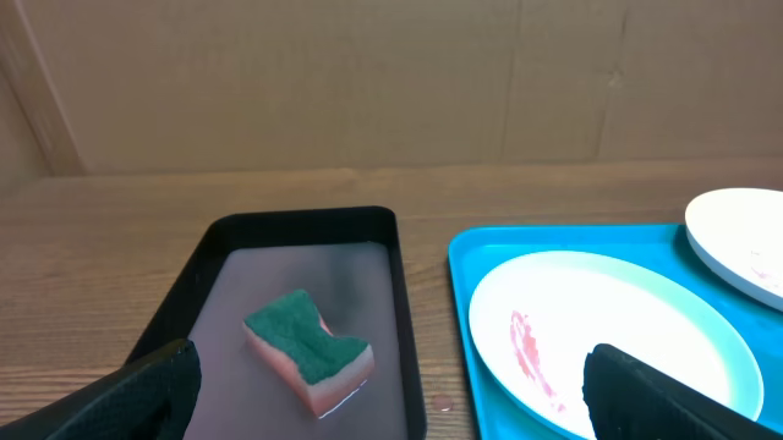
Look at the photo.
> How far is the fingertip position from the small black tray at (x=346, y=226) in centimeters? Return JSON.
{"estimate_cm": 32.5}
